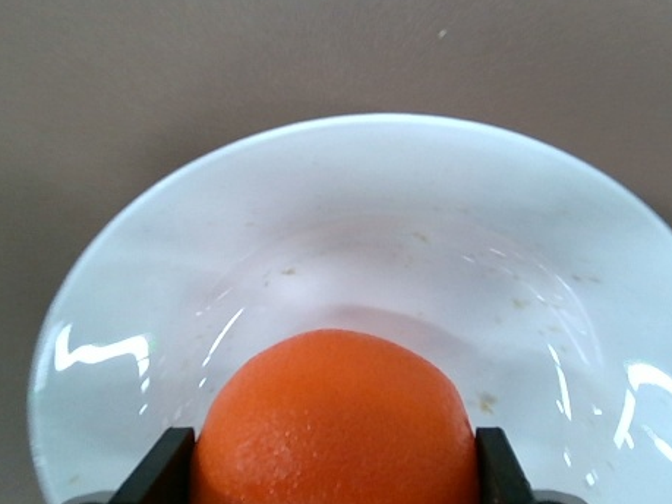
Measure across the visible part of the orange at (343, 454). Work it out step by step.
Physical size ≈ 7.0 cm
Edges: (195, 454), (476, 454)
Size in the image = 476 - 195 = 281 px
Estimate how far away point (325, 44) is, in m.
0.18
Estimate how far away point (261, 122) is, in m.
0.18
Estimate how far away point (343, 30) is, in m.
0.17
